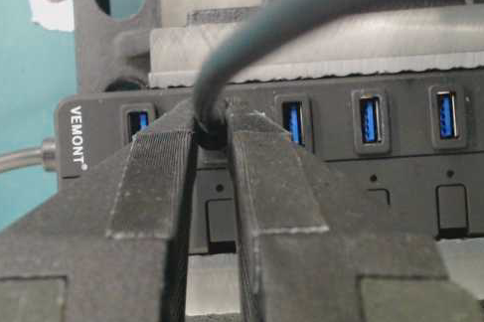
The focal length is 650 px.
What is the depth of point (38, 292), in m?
0.08
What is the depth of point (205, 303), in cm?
17.5
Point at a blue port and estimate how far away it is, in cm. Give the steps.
Position in the image: (369, 105)
Opposite edges: (369, 98), (372, 143)
Span in the image = √((372 − 369)² + (143 − 98)²) = 45 px
True span ≈ 1.2 cm
Distance from the camera = focal length × true span ÷ span in the image = 650 × 1.2 ÷ 45 = 17.3 cm
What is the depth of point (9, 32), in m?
0.23
